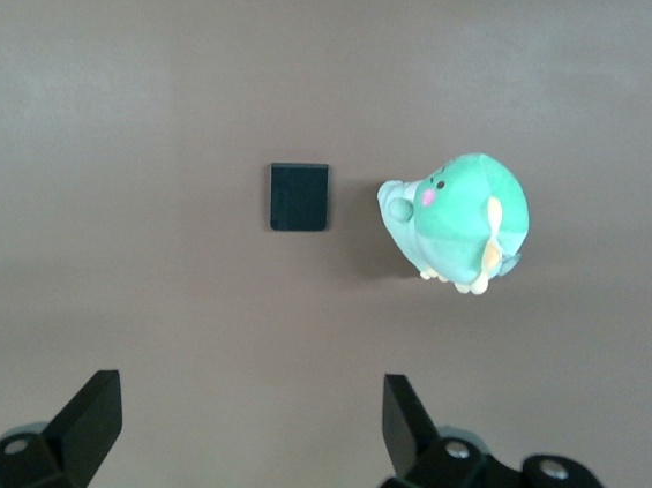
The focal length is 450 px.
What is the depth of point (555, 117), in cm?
56.1
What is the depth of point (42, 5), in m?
0.53
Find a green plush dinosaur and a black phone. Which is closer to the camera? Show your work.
Green plush dinosaur: at (462, 218), depth ≈ 40.0 cm
Black phone: at (299, 196), depth ≈ 57.0 cm
Comparison: 40.0 < 57.0
Answer: green plush dinosaur
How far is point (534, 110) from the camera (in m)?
0.56
